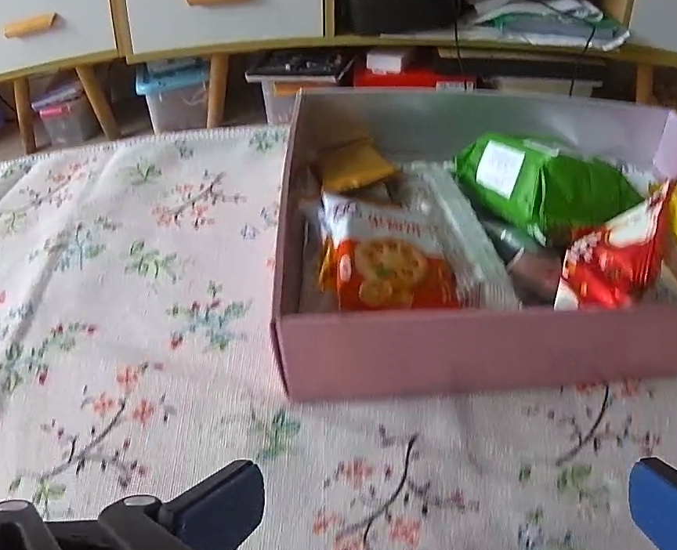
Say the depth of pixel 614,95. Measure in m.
About 1.148 meters.
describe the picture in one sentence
A pink open box holding several wrapped snack packs sits on a flowery tablecloth, with gripper tips at the bottom edge and a low cabinet with storage bins under it behind.
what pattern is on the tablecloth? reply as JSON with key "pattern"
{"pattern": "floral"}
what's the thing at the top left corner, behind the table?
cabinet drawer with a wooden handle
